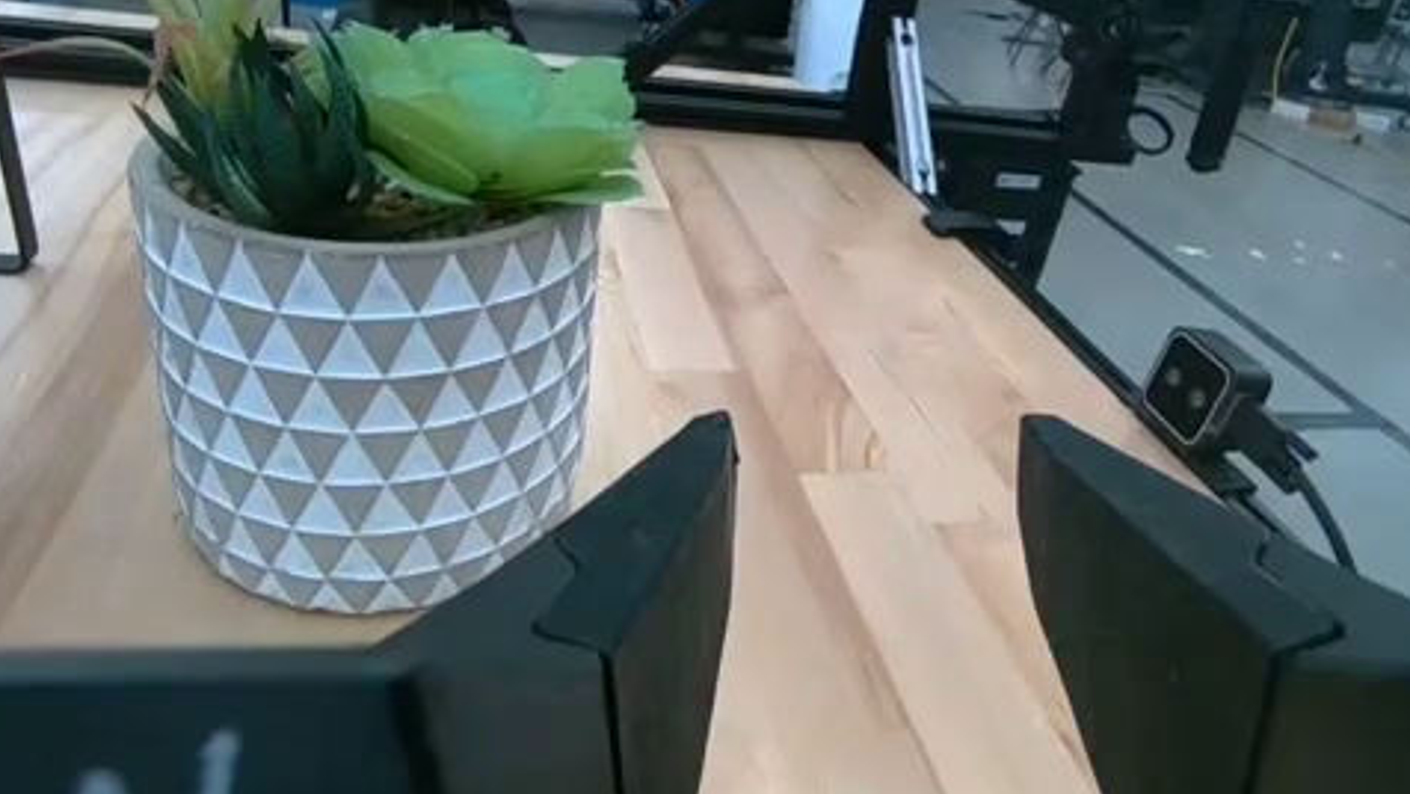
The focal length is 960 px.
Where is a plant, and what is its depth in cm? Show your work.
Pixel: (502, 131)
Edge pixels: (370, 112), (636, 129)
Size in pixels = √((636 − 370)² + (129 − 112)²) = 267 px
Actual size ≈ 7.0 cm
Depth = focal length × actual size ÷ size in pixels = 960 × 7.0 ÷ 267 = 25.2 cm
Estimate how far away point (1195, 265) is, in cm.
313.5
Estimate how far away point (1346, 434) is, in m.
2.302
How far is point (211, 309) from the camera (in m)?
0.243
